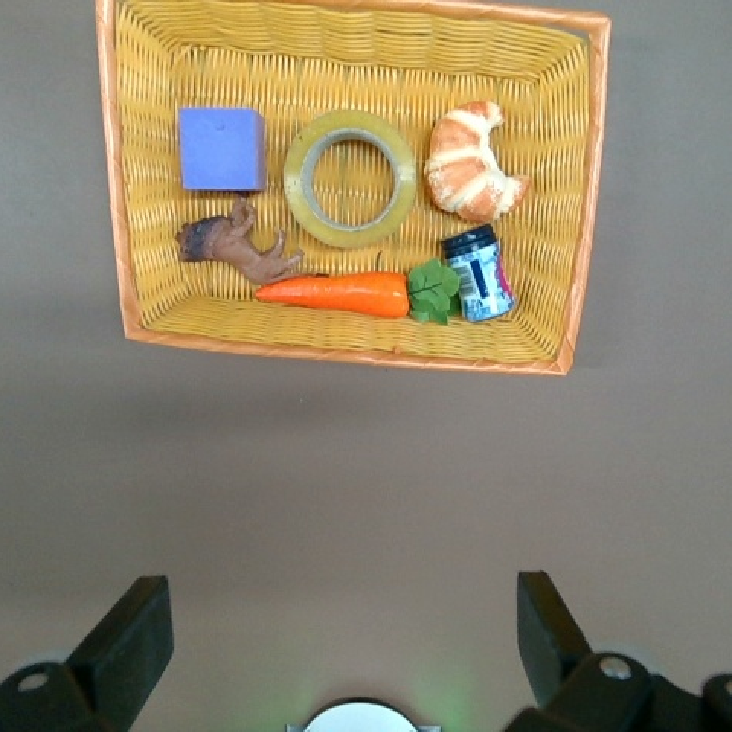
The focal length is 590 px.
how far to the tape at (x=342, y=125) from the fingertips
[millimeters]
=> Around 414 mm.
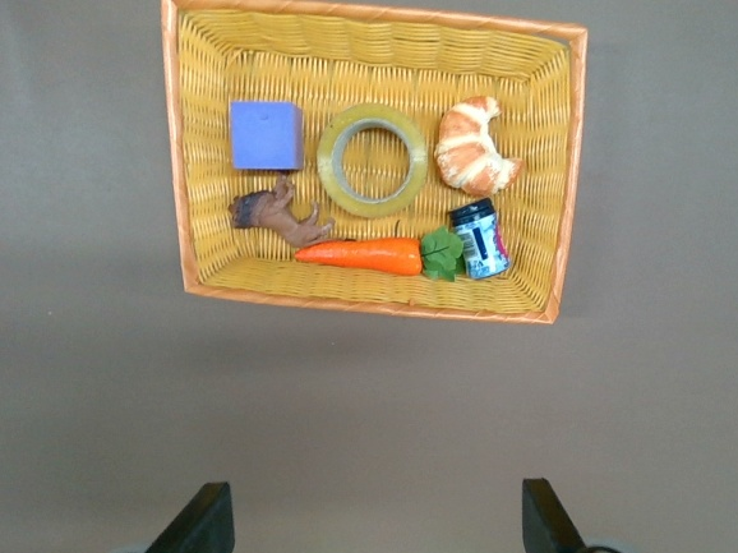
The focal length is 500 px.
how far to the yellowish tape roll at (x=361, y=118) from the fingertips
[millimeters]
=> Around 412 mm.
